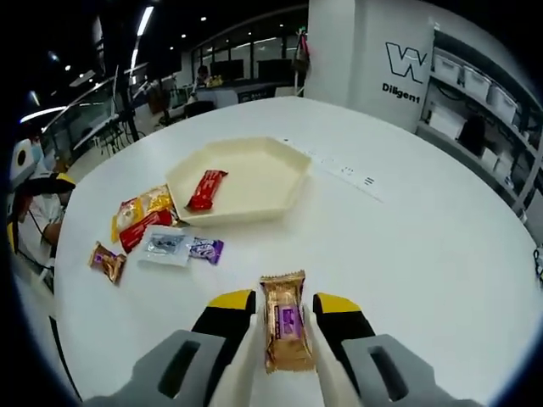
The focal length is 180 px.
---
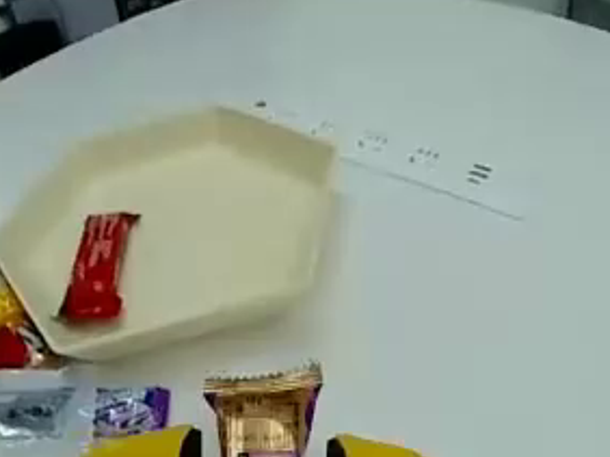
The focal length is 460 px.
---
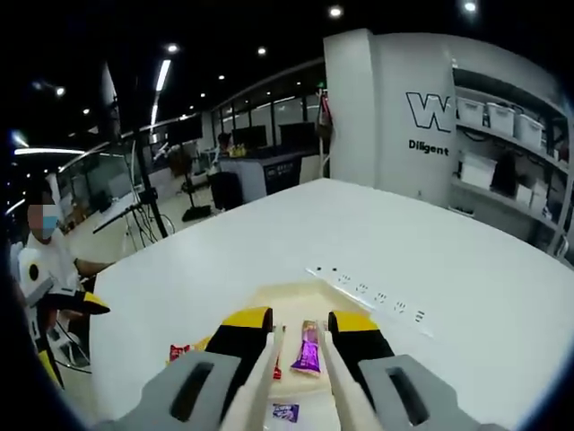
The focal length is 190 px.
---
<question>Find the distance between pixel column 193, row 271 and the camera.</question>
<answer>About 404 millimetres.</answer>
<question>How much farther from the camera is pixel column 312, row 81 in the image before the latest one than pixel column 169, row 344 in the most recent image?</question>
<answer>222 millimetres.</answer>
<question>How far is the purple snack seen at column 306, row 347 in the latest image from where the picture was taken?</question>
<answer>About 220 millimetres.</answer>
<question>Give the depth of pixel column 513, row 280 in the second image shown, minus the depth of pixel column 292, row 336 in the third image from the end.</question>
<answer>128 millimetres.</answer>
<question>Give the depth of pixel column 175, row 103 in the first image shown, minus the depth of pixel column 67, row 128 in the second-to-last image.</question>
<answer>2947 millimetres.</answer>
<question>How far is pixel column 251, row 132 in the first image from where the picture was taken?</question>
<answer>About 427 millimetres.</answer>
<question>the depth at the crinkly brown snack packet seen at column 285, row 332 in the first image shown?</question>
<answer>About 109 millimetres.</answer>
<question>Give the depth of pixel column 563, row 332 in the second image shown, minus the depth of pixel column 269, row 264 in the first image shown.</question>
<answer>33 millimetres.</answer>
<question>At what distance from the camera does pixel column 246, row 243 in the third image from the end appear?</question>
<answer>About 190 millimetres.</answer>
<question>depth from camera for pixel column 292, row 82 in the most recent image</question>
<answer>About 3100 millimetres.</answer>
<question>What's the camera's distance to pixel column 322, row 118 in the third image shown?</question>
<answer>About 2202 millimetres.</answer>
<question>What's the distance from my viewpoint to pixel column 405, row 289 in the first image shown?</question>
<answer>About 145 millimetres.</answer>
